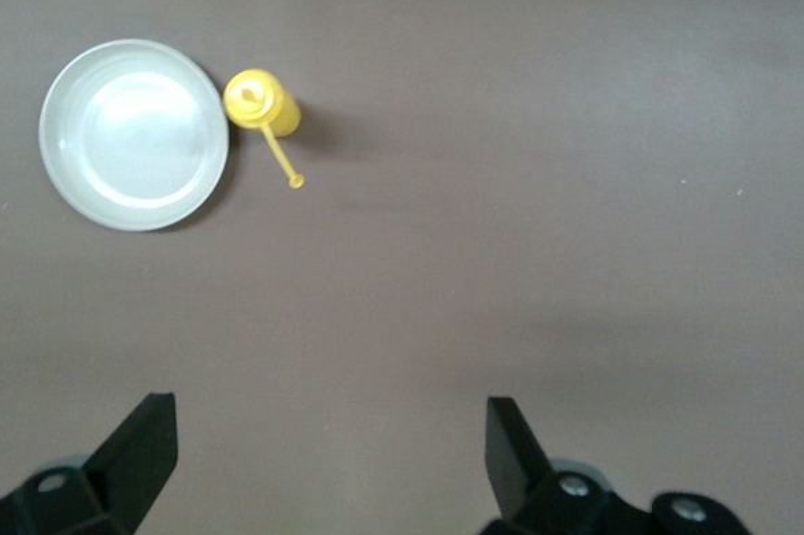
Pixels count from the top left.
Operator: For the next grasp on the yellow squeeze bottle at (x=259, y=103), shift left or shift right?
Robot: left
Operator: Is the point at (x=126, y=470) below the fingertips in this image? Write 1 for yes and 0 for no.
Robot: 1
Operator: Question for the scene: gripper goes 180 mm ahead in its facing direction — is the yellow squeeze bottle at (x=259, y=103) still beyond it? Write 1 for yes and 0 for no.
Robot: 1
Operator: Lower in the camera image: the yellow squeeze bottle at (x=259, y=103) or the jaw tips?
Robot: the jaw tips
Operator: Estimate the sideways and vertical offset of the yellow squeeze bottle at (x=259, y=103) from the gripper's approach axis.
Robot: 76 mm left and 119 mm up
